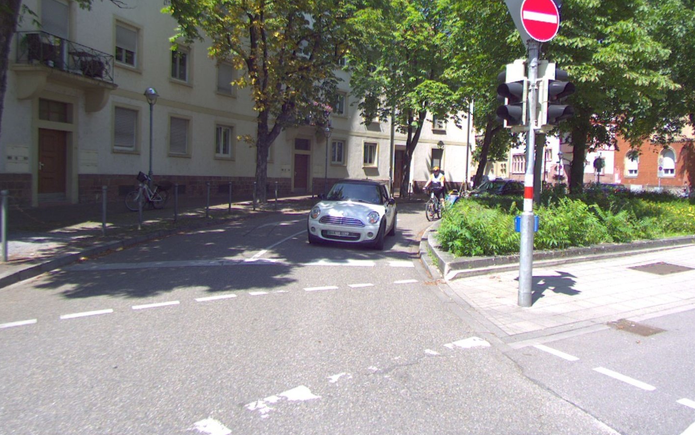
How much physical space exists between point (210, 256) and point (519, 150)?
2733 inches

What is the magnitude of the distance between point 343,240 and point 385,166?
24.7 meters

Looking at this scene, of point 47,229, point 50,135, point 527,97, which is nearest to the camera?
point 527,97

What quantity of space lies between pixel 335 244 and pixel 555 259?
436 cm

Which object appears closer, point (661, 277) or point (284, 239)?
point (661, 277)

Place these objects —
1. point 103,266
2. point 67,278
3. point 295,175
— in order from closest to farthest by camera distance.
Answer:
point 67,278, point 103,266, point 295,175

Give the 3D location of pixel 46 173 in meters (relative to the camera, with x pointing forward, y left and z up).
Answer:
(15.37, 9.48, 1.34)

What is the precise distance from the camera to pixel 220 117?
23324mm

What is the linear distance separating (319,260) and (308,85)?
57.3ft

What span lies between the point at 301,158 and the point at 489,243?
21490 mm

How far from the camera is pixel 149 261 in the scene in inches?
321

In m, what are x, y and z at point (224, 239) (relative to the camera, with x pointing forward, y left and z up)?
(10.77, 2.69, -0.47)

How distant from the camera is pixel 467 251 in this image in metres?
8.46

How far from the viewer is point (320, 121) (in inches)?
947

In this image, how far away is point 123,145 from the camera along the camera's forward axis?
60.5 feet

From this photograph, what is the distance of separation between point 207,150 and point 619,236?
17627 mm

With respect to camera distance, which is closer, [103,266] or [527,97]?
[527,97]

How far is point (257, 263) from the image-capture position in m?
8.10

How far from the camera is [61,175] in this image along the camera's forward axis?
15.9m

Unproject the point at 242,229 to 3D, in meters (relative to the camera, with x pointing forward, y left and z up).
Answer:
(12.79, 2.73, -0.29)

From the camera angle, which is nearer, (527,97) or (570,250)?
(527,97)

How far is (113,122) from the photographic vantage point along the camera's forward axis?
1769cm

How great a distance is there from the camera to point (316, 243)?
1053cm
